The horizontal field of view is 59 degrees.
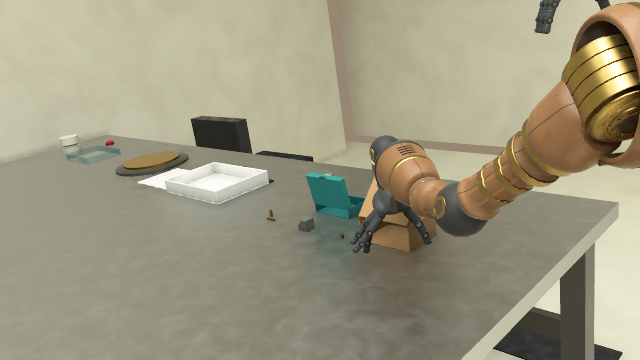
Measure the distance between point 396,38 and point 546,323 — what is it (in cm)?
380.9

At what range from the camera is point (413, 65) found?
16.749 ft

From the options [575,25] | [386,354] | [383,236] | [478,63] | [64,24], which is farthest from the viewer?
[478,63]

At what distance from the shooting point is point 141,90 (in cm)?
376.3

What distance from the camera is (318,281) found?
1333 mm

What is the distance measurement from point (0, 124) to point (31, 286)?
202.3 cm

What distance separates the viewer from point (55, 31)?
333.4 centimetres

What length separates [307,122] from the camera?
4890 mm

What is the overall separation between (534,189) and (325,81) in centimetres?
207.8

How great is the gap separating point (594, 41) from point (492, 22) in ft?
13.263

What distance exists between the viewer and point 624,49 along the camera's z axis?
0.672 meters

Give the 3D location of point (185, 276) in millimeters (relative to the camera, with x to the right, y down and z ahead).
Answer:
(-348, 250, 1462)

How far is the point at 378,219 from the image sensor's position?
4.359 ft

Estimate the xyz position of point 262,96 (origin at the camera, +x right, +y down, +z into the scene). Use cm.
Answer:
(-45.8, -66.6, 450.3)

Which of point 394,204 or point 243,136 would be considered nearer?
point 394,204

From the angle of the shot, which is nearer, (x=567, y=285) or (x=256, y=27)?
(x=567, y=285)

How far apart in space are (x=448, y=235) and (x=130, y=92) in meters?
2.832

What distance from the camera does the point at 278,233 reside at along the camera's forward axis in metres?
1.648

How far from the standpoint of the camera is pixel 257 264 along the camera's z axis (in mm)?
1469

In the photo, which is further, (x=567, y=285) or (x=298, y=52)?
(x=298, y=52)

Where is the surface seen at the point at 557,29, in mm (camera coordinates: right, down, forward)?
(1738, -1102, 4135)

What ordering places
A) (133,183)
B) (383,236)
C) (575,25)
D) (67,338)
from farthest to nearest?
(575,25) → (133,183) → (383,236) → (67,338)

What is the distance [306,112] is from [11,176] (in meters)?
2.536
